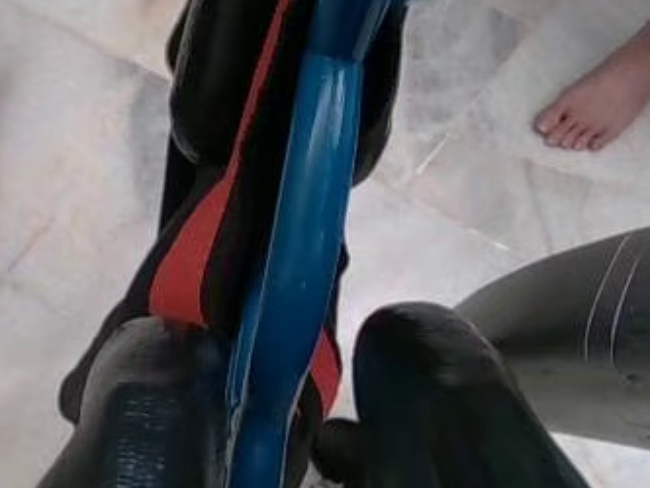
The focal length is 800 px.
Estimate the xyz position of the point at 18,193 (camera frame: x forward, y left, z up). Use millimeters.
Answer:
(874, 348, 58)

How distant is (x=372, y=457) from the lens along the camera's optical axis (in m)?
0.09

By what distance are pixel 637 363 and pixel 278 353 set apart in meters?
0.27

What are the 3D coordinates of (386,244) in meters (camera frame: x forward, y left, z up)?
(0.952, -0.070, -0.002)

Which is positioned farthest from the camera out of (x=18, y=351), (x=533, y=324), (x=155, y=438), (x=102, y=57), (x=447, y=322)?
(x=102, y=57)

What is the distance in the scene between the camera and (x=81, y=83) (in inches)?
37.03

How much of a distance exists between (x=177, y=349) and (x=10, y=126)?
2.968 ft

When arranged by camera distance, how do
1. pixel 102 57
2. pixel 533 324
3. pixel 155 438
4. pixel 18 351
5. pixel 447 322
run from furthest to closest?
pixel 102 57 → pixel 18 351 → pixel 533 324 → pixel 447 322 → pixel 155 438

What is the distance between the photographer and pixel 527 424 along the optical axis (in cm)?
7.4

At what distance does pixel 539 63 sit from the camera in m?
1.09

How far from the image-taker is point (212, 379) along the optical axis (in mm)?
81

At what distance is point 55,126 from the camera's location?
91.3cm

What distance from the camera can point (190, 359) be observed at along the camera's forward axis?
0.268 feet

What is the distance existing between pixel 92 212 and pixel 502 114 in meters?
0.53

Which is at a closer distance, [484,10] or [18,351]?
[18,351]

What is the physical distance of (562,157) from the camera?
3.442ft

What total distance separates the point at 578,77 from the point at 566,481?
43.24 inches

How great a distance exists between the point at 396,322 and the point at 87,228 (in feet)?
2.71

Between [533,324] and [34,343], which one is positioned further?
[34,343]

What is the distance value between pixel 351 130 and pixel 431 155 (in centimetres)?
92.4

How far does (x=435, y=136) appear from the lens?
1023 mm

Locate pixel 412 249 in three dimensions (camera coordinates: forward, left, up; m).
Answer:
(0.956, -0.100, -0.009)

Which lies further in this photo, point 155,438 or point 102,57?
point 102,57
